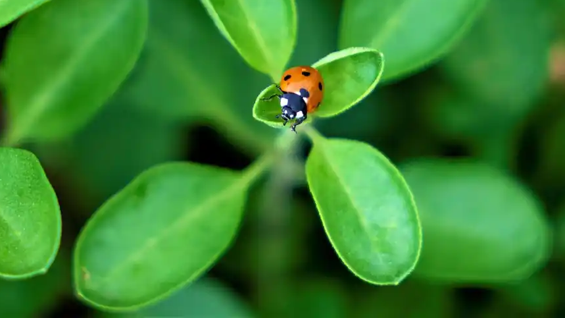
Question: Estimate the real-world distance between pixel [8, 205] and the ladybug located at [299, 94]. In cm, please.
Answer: The distance is about 3.5 cm.

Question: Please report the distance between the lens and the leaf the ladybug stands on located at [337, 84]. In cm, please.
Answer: 13.5 cm from the camera.

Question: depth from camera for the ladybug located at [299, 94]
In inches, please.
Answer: Maybe 5.3 in.

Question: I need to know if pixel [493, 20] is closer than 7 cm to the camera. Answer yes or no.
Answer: no

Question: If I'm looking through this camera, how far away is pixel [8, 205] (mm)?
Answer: Roughly 130 mm from the viewpoint.

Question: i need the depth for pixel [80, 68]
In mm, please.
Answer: The camera is 149 mm from pixel [80, 68].

